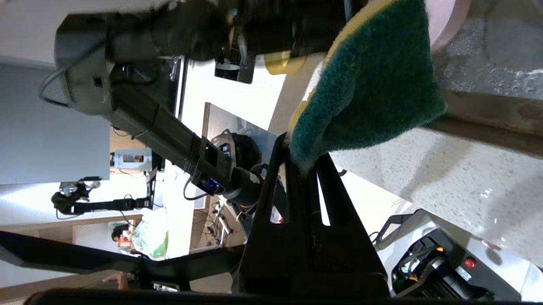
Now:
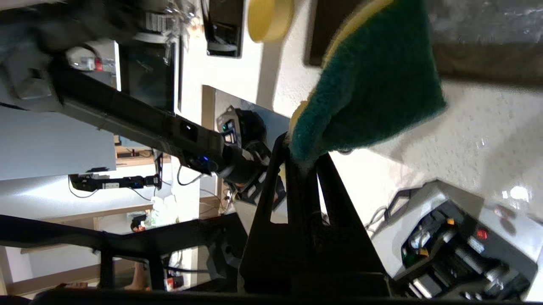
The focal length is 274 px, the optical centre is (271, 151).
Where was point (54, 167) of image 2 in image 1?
[47, 174]
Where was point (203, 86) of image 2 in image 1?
[206, 104]
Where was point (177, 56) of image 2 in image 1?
[181, 73]
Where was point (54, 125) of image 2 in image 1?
[50, 131]
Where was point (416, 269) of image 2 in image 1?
[406, 294]
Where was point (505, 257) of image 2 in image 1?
[490, 286]
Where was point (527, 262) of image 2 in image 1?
[511, 292]
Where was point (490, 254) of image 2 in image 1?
[476, 282]
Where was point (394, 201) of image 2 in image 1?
[386, 225]
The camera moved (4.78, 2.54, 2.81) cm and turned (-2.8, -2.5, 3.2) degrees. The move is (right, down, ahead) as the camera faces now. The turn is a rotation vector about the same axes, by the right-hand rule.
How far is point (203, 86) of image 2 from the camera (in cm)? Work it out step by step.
Match in image 1: (206, 104)
Lens distortion: small
Without the rotation = (206, 104) rotated by (2.8, 2.5, -3.2) degrees = (215, 94)
Parallax in x = 215 - 203 = 12 px
Pixels from centre = 215 - 271 = -56 px
Depth = (focal length × move right - pixels from centre × move ahead) / parallax = (274 × 4.78 - (-56) × 2.81) / 12 = (1309.72 - (-157.36)) / 12 = 1467.08 / 12 = 122.3 cm
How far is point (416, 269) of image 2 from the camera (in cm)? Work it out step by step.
Match in image 1: (406, 294)
Lens distortion: small
Without the rotation = (406, 294) rotated by (2.8, 2.5, -3.2) degrees = (425, 272)
Parallax in x = 425 - 416 = 9 px, too small to triangulate
Estimated depth ≈ 85.5 cm
